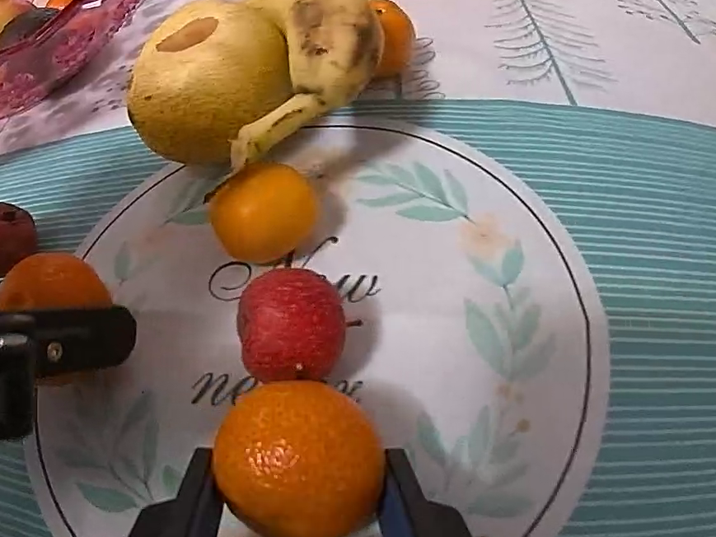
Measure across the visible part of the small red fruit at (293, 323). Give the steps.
True size ≈ 2.9 cm
Opposite edges: (237, 326), (344, 321)
Apparent size = sqrt((344 - 237)^2 + (326 - 321)^2) = 107 px
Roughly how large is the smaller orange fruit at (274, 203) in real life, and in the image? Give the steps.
True size ≈ 3.4 cm
Opposite edges: (221, 244), (307, 179)
Apparent size = sqrt((307 - 221)^2 + (244 - 179)^2) = 108 px
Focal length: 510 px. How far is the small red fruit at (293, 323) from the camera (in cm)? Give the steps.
Depth = focal length * true size / apparent size = 510 * 2.9 / 107 = 13.8 cm
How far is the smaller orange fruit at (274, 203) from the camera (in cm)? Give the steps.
Depth = focal length * true size / apparent size = 510 * 3.4 / 108 = 16.1 cm
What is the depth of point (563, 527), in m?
0.114
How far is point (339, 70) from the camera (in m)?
0.143
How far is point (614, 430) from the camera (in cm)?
12.3
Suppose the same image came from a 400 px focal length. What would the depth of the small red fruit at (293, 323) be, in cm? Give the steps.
Depth = focal length * true size / apparent size = 400 * 2.9 / 107 = 10.8 cm
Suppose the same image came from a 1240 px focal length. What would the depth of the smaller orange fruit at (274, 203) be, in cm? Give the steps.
Depth = focal length * true size / apparent size = 1240 * 3.4 / 108 = 39.0 cm
